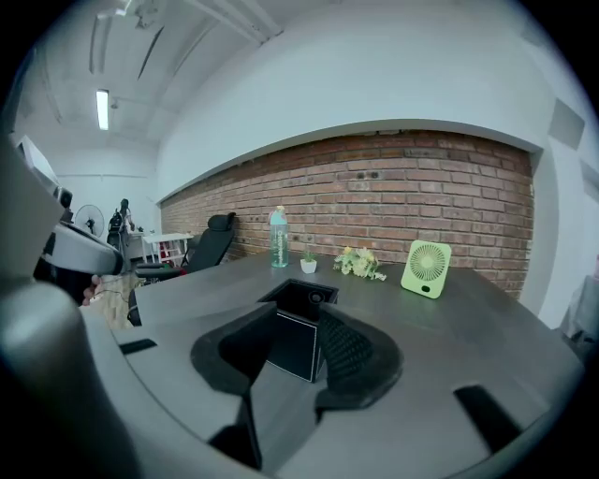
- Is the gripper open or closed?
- The gripper is open.
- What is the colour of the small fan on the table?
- The small fan on the table is light green.
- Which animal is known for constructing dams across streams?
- The beaver
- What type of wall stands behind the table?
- A brick wall with a white section above it stands behind the table.
- How far does the pen holder at (291, 348) lie from the point of view of this shot? In millimetres, please. Format: JSON
- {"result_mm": 156}
